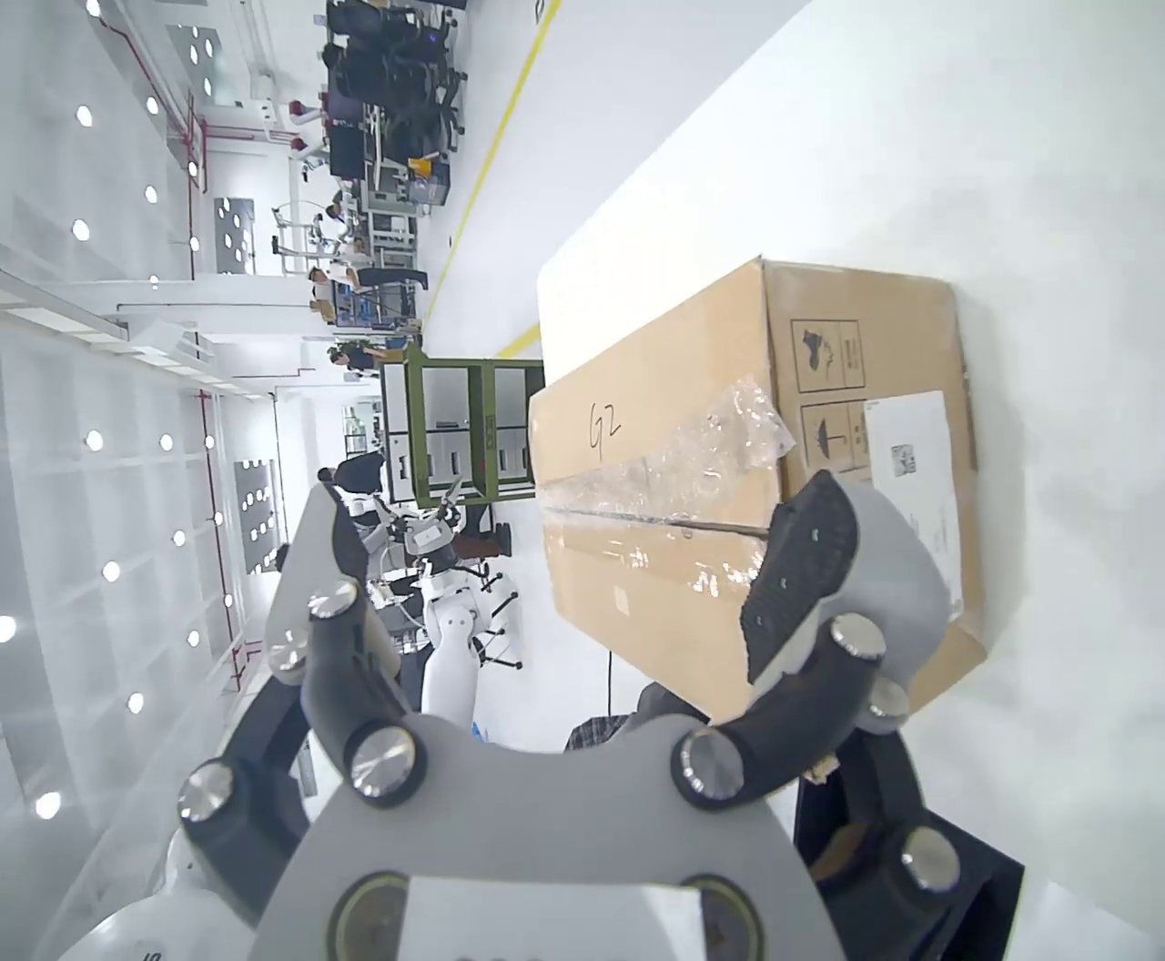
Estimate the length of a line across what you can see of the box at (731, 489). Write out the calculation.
Actual span ≈ 34.3 cm
Endpoints: (540, 500), (974, 477)
Span in pixels = √((974 − 540)² + (500 − 477)²) = 435 px
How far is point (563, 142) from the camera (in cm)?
213.5
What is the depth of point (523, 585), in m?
3.099
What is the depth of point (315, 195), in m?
5.257
